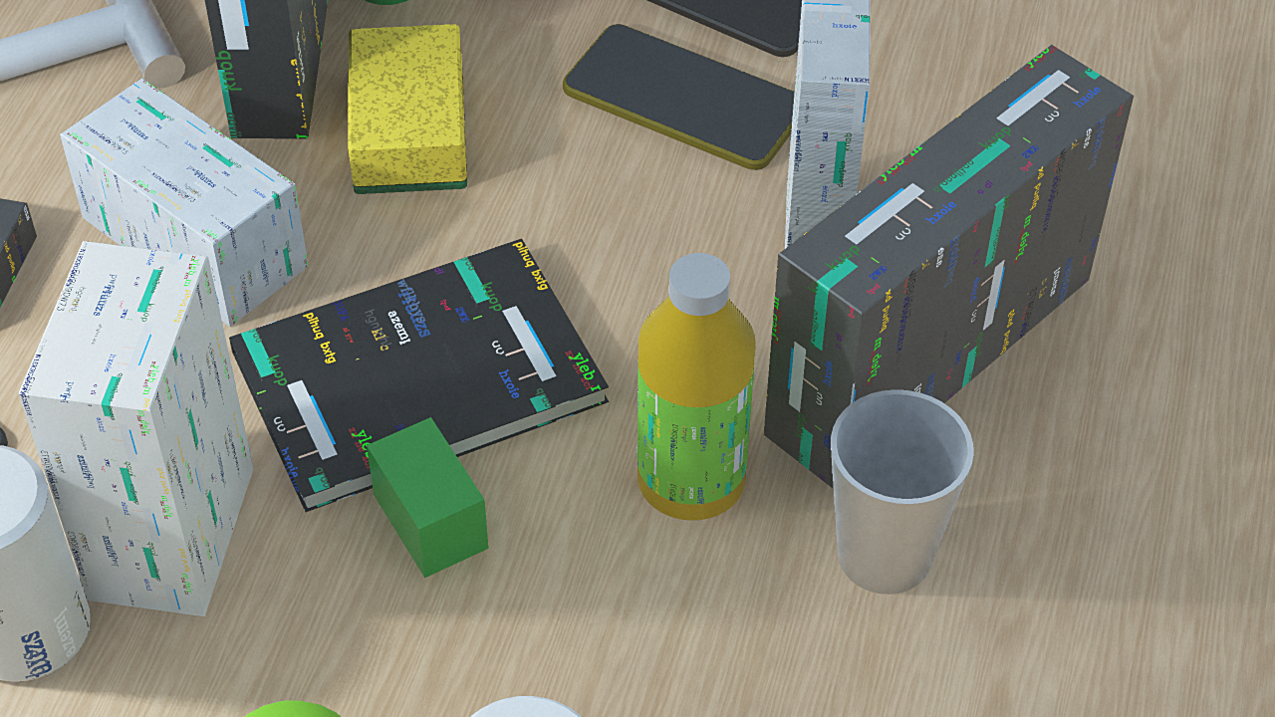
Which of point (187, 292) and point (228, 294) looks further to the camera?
point (228, 294)

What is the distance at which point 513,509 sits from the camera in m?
1.227

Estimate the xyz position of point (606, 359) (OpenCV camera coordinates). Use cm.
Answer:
(-1.8, 0.1, 129.4)

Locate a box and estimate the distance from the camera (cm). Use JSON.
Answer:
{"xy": [140, 426], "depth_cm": 105.6}

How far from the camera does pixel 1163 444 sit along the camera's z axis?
125.7 cm

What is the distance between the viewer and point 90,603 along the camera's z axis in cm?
118.7

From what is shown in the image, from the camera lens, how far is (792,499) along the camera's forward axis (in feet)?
4.043

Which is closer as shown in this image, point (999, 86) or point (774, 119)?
point (999, 86)

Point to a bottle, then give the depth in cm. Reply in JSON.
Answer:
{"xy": [694, 393], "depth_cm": 113.7}

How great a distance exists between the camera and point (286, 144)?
55.18 inches

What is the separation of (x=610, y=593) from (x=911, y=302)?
0.727ft

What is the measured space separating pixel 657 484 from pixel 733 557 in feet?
0.185

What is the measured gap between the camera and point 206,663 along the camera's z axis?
3.820 feet

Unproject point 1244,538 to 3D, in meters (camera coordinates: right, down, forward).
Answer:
(0.328, 0.097, 1.218)

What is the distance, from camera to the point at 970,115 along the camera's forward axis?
3.952 ft

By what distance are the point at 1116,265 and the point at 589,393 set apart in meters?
0.332

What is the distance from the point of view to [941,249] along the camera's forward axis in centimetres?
114.4

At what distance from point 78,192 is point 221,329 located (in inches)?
9.65
